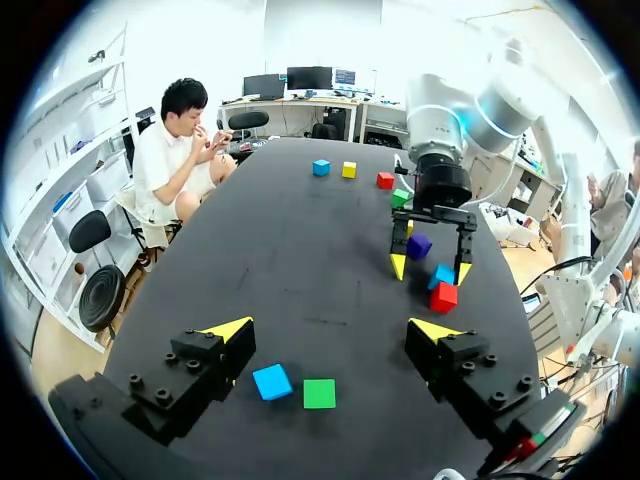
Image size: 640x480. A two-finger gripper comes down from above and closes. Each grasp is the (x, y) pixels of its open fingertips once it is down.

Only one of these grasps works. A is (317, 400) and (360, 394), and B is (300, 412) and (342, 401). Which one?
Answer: B

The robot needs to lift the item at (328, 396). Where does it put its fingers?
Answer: [[292, 416], [345, 372]]

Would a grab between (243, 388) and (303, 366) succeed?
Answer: Yes

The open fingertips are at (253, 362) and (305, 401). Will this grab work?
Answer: No

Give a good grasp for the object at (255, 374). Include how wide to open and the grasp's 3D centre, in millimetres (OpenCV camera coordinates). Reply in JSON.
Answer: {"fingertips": [[269, 417], [278, 351]], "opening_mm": 80, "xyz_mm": [-60, 149, 182]}

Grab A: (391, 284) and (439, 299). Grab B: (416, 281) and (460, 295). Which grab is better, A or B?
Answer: B

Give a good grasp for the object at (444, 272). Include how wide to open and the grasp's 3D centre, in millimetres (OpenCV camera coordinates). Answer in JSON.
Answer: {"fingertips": [[415, 279], [461, 302]], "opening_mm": 84, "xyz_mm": [162, 70, 277]}

